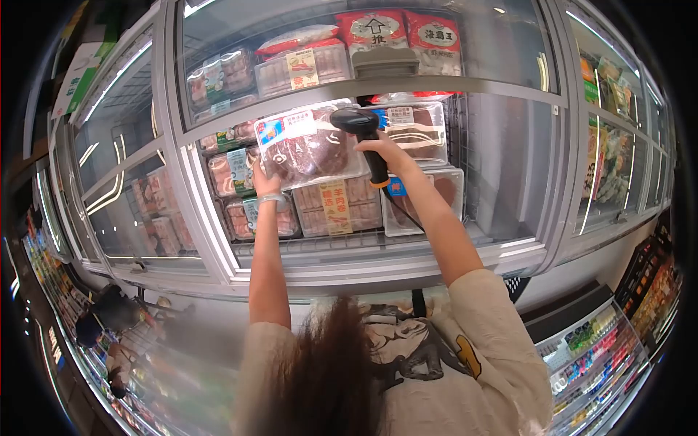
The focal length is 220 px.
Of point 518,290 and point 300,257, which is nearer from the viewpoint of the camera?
point 300,257

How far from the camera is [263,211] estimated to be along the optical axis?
39.3 centimetres

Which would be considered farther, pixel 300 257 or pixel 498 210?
pixel 300 257

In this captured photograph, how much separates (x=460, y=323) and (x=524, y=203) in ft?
1.054

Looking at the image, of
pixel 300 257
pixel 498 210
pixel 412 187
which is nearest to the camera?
pixel 412 187

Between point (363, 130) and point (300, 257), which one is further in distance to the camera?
point (300, 257)

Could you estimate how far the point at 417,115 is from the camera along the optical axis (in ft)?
1.706

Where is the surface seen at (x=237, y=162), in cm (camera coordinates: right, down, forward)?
(-32.1, -16.1, 57.2)

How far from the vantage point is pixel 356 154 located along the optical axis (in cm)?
48.1

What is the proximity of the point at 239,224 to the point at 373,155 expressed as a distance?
514 millimetres

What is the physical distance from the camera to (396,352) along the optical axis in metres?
0.245

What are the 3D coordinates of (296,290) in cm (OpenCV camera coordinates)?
(-10.8, 15.1, 44.2)

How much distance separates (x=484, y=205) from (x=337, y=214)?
0.428m

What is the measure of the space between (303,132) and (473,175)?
505 millimetres

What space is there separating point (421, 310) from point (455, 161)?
20.70 inches

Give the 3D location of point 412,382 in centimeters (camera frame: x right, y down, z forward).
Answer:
(6.6, 17.3, 18.1)

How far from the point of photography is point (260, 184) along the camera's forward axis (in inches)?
16.95

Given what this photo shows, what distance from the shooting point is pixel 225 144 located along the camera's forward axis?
53.5 cm

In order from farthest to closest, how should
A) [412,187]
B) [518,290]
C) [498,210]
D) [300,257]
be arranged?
1. [518,290]
2. [300,257]
3. [498,210]
4. [412,187]

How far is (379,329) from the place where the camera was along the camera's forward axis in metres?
0.322

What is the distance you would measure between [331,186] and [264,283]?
34.4cm

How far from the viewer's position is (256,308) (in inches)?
12.31

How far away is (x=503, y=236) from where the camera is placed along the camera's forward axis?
0.492 m
